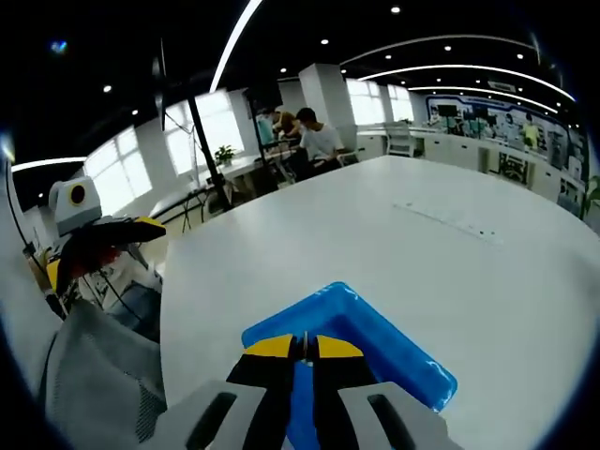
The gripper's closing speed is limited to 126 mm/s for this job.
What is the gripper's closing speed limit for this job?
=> The closing speed is limited to 126 mm/s.
Pixel <369, 335> closer than 0.41 m to the lens?
=> Yes.
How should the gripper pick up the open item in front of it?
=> Grip it by the rim and keep it level
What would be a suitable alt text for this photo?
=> A gripper with yellow-tipped jaws reaches over a blue tray on a white table in a bright office.
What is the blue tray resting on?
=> A white table
